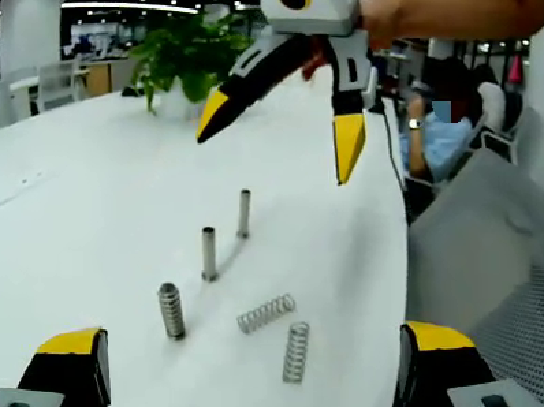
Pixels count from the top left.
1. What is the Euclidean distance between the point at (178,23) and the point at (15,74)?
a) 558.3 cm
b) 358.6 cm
b
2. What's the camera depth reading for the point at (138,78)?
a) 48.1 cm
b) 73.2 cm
b
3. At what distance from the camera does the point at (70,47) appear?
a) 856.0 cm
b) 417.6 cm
b
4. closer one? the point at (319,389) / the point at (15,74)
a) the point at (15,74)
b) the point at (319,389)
b
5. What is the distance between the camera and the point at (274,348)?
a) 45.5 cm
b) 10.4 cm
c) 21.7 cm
c
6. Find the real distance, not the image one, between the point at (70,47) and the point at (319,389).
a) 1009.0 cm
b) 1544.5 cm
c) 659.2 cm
c
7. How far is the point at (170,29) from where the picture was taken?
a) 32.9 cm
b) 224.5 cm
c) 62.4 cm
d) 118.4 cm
c
